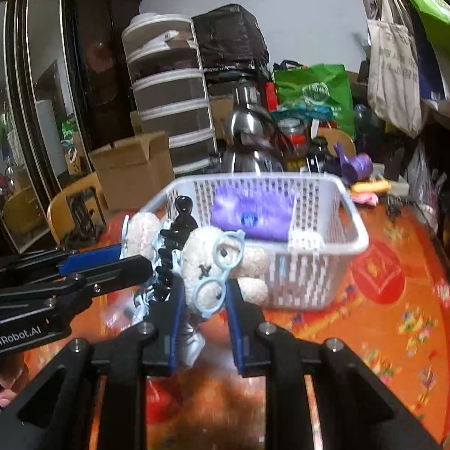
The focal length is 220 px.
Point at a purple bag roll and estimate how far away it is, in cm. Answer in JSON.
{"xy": [262, 213], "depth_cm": 31.6}
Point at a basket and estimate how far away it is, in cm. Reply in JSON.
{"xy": [303, 279], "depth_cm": 23.0}
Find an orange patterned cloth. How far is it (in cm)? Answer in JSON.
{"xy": [370, 309], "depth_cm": 24.0}
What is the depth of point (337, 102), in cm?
78.0
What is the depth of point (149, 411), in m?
0.19
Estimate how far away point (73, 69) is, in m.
0.74
